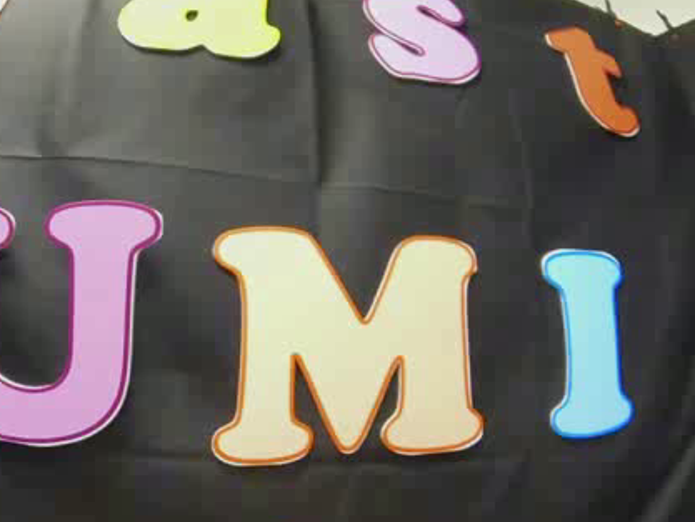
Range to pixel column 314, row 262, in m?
0.425 metres
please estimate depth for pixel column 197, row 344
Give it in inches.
15.1 inches
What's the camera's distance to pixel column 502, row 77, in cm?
55.0 centimetres
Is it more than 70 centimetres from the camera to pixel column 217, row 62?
no
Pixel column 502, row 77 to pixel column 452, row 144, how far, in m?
0.135 metres
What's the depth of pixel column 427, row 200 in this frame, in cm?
48.0 centimetres
